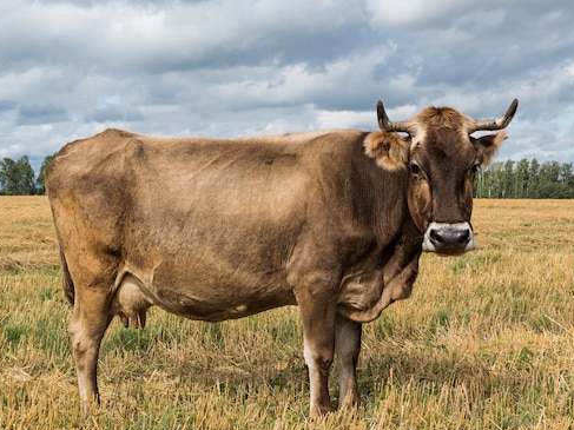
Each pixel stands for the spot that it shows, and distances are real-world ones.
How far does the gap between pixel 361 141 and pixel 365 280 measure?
125 centimetres

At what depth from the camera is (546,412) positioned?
17.2 ft

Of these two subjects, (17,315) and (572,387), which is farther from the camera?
(17,315)

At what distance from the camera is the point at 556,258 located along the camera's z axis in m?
13.0

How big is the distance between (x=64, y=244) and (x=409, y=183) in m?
3.25

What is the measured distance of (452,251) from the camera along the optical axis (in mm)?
4772

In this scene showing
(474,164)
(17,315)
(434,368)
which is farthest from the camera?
(17,315)

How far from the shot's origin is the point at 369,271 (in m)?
5.46

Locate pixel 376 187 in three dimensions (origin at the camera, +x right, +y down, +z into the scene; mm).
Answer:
(793, -240, 5465)

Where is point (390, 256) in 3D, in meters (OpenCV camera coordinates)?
(0.94, 0.37, 5.57)

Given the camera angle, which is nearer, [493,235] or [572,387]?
[572,387]

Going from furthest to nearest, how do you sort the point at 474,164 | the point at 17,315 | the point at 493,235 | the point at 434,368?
the point at 493,235 > the point at 17,315 > the point at 434,368 > the point at 474,164

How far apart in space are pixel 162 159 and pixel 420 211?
237 cm

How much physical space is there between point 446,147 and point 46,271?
11410 mm

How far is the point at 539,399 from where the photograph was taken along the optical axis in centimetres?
548

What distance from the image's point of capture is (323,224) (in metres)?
5.15

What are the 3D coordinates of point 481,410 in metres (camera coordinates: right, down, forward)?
(1.70, 1.71, 5.33)

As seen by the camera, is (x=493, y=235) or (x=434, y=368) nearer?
(x=434, y=368)

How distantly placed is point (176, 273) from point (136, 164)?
3.53 ft

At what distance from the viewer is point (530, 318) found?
8525mm

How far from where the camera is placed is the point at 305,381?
6.18 metres

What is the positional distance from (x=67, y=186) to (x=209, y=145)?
135 cm

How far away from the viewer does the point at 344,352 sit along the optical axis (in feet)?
18.7
